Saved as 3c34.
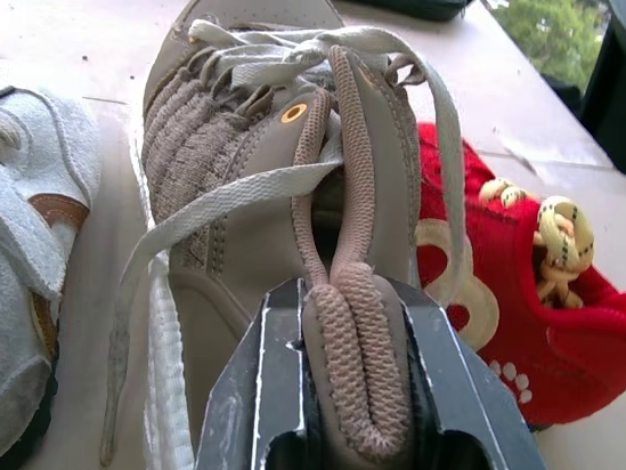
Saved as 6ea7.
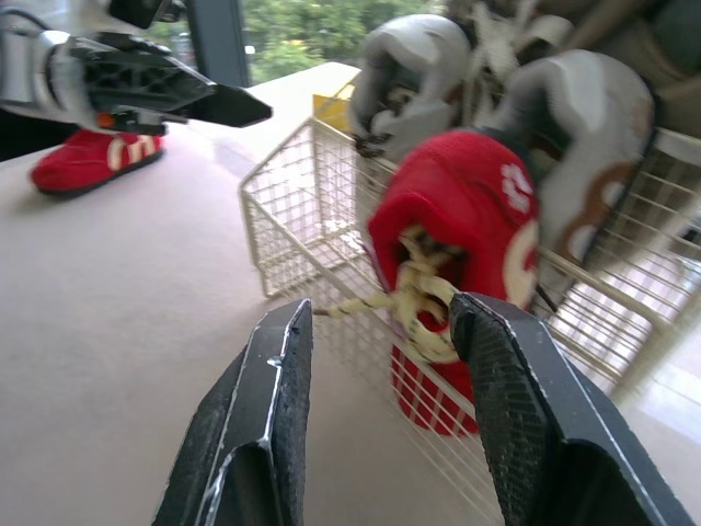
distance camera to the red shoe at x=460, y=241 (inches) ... 6
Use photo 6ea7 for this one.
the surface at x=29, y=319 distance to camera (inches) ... 14
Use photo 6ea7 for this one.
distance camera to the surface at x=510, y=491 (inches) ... 3
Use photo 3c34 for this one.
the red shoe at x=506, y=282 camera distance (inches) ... 6
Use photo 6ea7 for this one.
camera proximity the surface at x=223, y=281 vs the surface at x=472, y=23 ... surface at x=472, y=23
